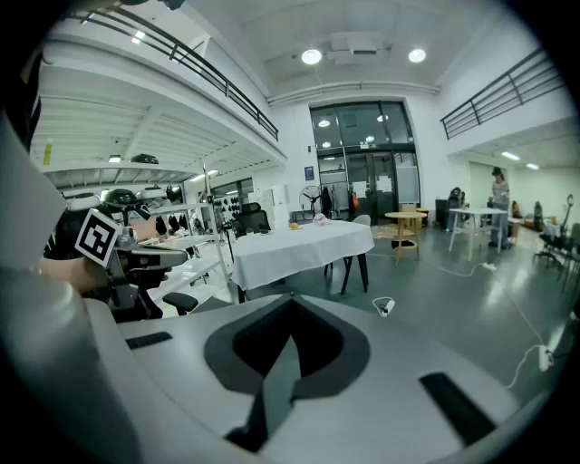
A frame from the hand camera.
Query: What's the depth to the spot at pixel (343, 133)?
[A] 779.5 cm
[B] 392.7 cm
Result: B
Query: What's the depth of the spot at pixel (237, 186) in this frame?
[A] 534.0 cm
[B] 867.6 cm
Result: A
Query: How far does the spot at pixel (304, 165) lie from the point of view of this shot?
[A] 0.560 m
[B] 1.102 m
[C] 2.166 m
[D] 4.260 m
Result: D
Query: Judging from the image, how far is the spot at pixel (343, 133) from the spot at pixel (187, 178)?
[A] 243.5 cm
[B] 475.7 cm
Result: B
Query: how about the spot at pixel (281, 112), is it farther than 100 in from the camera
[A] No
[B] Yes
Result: B
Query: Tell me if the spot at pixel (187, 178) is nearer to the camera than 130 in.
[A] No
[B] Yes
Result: B
